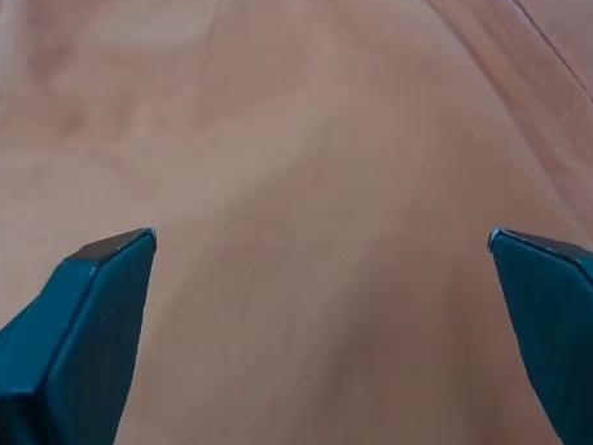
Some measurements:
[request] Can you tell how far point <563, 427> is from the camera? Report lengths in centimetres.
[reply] Its depth is about 8.0 cm.
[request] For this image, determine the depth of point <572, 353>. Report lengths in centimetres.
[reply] The camera is 7.9 cm from point <572, 353>.
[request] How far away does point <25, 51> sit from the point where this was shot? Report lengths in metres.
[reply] Somewhere near 0.176 m.
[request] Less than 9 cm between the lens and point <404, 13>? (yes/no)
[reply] No
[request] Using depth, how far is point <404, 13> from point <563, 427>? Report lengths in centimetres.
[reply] Best guess: 12.3 cm.
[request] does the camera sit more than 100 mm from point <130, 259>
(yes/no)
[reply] No
